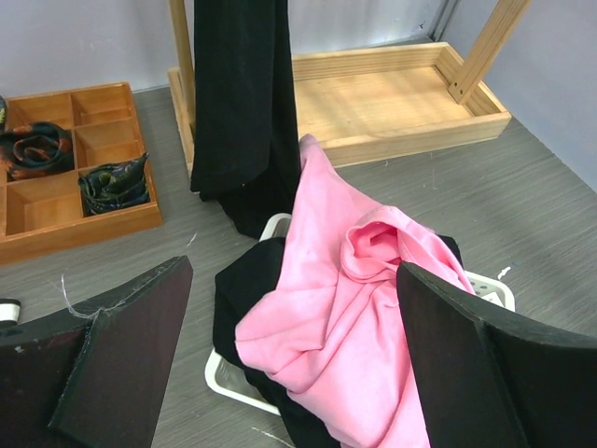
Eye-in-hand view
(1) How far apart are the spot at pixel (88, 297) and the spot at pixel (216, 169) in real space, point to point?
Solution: I'd say 281 millimetres.
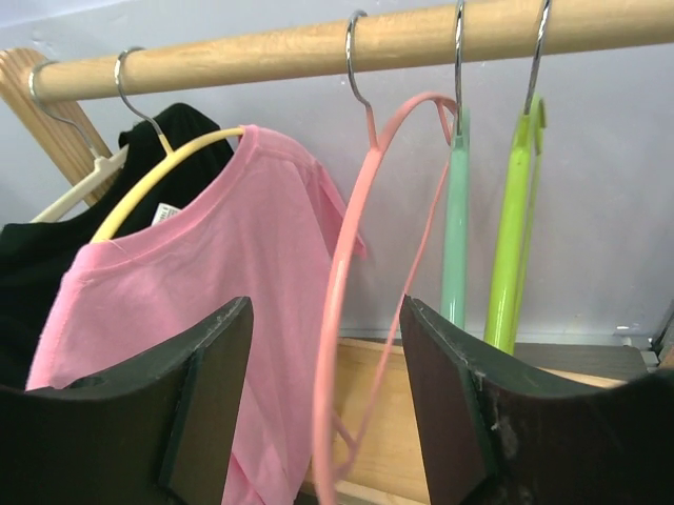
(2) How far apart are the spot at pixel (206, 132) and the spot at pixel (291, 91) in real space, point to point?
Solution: I'd say 118 millimetres.
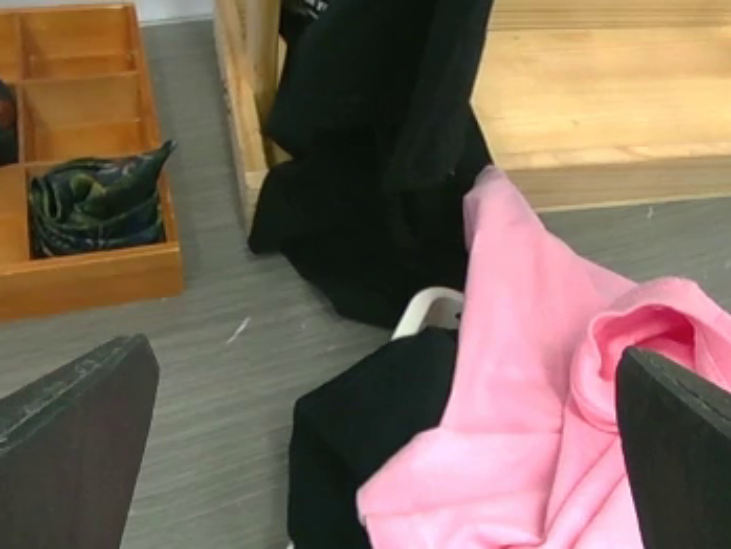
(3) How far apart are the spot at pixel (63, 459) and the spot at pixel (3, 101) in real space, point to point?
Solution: I'd say 506 millimetres.
